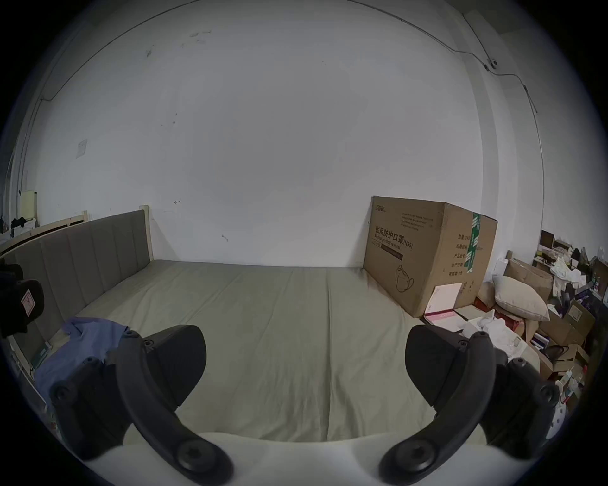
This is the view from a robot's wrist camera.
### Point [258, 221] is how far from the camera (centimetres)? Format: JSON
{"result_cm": 105.0}

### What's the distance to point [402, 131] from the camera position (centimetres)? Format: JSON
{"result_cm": 96.0}

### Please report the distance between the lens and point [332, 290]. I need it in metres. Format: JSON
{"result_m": 0.858}

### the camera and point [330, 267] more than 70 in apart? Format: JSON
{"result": false}

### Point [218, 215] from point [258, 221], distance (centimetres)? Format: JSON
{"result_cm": 25.8}

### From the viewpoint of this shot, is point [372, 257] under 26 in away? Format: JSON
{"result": false}

